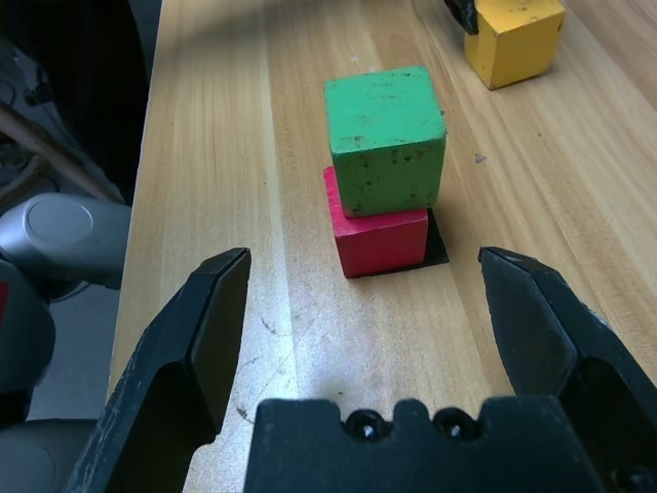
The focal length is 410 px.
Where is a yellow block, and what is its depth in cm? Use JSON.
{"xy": [514, 45], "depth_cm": 23.1}
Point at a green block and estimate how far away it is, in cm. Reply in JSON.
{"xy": [386, 127], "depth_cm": 13.8}
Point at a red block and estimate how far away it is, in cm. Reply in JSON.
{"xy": [386, 241], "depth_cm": 17.4}
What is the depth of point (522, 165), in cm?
21.8
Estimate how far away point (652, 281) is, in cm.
17.6
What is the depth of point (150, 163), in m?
0.258
